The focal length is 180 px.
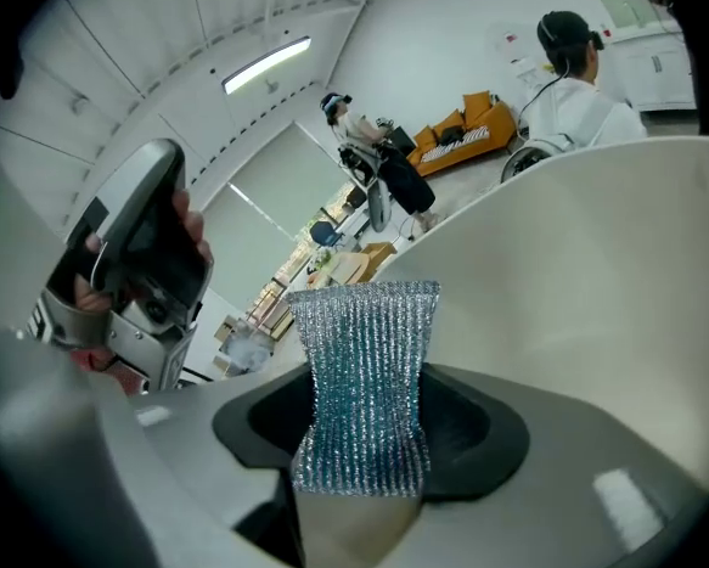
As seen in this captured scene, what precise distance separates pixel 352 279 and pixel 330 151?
3.122m

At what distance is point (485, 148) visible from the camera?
1.480 m

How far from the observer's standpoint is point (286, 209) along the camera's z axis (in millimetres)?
3114

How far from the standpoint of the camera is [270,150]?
273.2 cm

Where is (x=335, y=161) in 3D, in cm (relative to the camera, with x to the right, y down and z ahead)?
(-40.0, -233.4, 308.5)

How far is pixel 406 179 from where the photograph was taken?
131.7 cm

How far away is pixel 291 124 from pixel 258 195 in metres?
1.499

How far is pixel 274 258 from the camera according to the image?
3.224m

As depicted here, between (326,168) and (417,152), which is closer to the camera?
(417,152)

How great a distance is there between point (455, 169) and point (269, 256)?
3378 mm

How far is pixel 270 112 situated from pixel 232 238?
2369mm

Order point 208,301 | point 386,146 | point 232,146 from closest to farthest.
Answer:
point 386,146 < point 232,146 < point 208,301

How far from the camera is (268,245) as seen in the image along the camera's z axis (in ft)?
10.295

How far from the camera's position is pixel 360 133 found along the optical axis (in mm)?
1145

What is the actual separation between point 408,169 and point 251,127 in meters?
3.028

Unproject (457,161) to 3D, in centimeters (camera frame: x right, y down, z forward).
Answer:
(135.0, -161.9, 191.4)

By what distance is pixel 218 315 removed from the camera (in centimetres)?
303.8

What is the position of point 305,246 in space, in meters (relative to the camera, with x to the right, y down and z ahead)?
(-0.920, -0.702, 3.370)

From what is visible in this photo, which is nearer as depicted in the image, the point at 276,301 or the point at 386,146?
the point at 386,146

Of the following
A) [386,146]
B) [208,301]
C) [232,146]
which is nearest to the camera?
[386,146]

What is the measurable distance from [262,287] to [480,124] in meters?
4.175

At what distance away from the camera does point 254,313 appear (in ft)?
10.623

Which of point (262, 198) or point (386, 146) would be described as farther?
point (262, 198)
